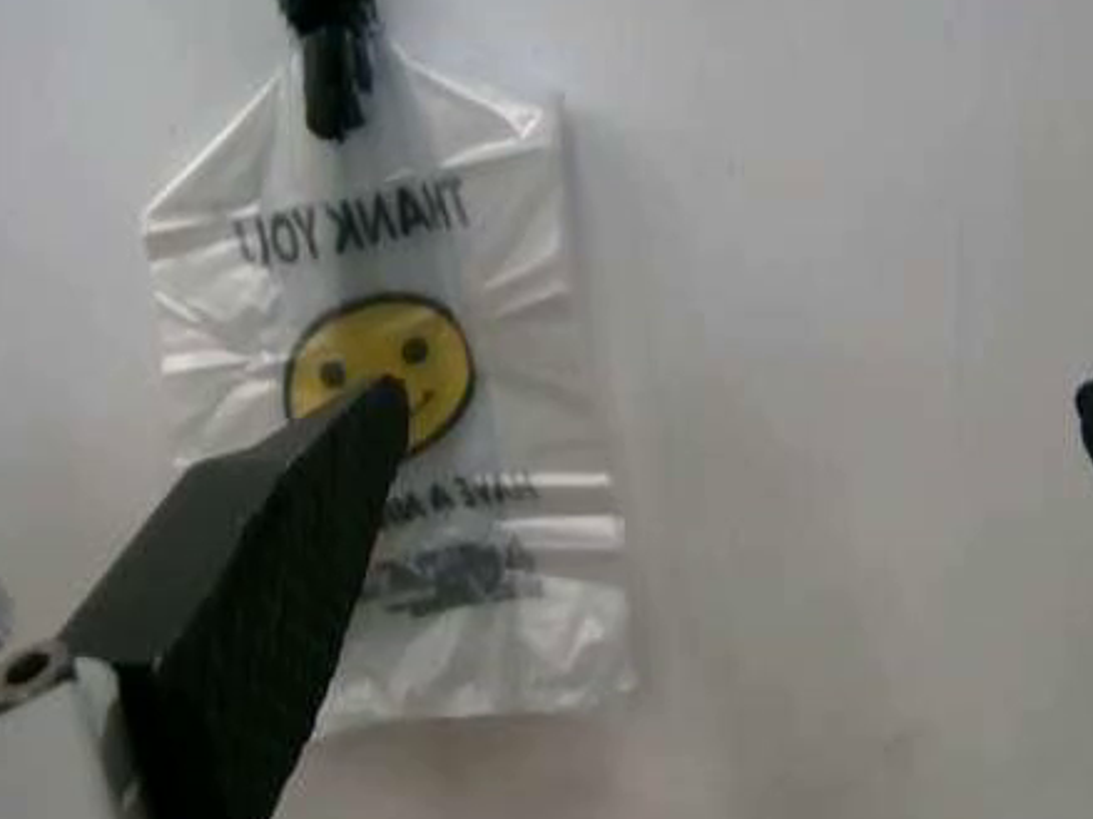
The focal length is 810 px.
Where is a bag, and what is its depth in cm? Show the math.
Position in the image: (402, 252)
Edges: (178, 422), (588, 357)
Apparent span = √((588 − 178)² + (422 − 357)²) = 415 px
Physical span ≈ 29.8 cm
Distance = focal length × physical span ÷ apparent span = 810 × 29.8 ÷ 415 = 58.2 cm
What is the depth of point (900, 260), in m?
0.567
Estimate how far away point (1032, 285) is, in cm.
56.5
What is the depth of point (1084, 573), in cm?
59.3
